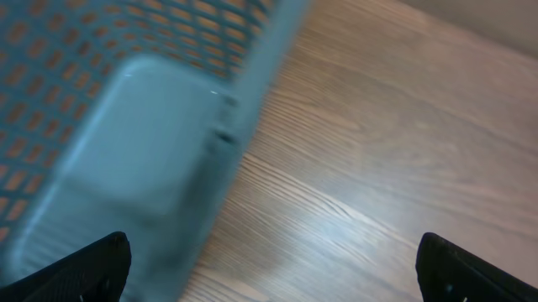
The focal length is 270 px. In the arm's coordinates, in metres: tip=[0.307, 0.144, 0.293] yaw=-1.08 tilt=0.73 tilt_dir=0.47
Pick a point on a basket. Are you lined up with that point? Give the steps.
Basket: pixel (137, 76)
Going straight down, the gripper lands at: (264, 234)
Error right in the image ~ -0.199 m
Error up in the image ~ 0.230 m
Image right, in the arm's axes = (cos(yaw), sin(yaw)) = (cos(-1.08), sin(-1.08)) = (0.471, -0.882)
Image up, in the arm's axes = (-sin(yaw), cos(yaw)) = (0.882, 0.471)
Move = error right * image right + error up * image up = -0.199 * (0.471, -0.882) + 0.230 * (0.882, 0.471) = (0.109, 0.284) m
Goal = tip + move = (0.307, 0.144) + (0.109, 0.284) = (0.416, 0.428) m
Length of the move = sqrt(0.109**2 + 0.284**2) = 0.304 m
Lined up (within 0.02 m)? 0.304 >= 0.02, so no
